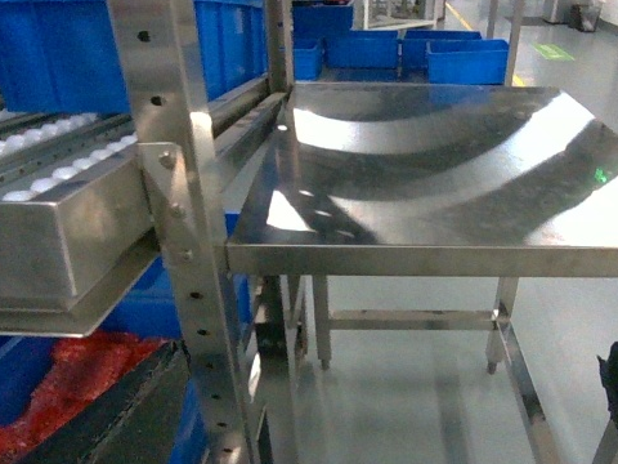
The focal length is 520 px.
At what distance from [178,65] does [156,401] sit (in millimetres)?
362

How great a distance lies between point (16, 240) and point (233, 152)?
0.31 m

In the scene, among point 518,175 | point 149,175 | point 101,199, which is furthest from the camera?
point 518,175

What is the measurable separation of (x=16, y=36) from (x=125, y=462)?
0.86m

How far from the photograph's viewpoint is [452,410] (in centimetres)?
129.4

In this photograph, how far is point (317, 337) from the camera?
1.37 m

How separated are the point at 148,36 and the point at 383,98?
660 mm

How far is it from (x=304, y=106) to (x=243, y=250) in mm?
488

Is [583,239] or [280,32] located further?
[280,32]

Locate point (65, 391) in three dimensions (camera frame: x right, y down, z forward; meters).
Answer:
(-0.402, 0.263, 0.876)

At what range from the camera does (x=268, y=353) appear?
24.25 inches

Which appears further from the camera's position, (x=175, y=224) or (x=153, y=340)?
(x=153, y=340)

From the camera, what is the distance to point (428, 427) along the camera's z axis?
125.5cm

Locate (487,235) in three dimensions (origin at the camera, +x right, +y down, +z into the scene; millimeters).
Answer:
(187, 3, 530)

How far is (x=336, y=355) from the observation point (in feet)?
4.91

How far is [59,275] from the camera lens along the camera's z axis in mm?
344

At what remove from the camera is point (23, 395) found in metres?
0.89

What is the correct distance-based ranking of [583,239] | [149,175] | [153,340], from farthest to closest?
1. [153,340]
2. [583,239]
3. [149,175]

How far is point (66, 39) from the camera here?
765mm

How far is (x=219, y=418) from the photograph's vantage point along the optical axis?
62.1cm

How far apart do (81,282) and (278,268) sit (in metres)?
0.22

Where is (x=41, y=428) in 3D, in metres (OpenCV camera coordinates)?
(-0.400, 0.295, 0.797)

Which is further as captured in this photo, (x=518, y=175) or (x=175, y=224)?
(x=518, y=175)
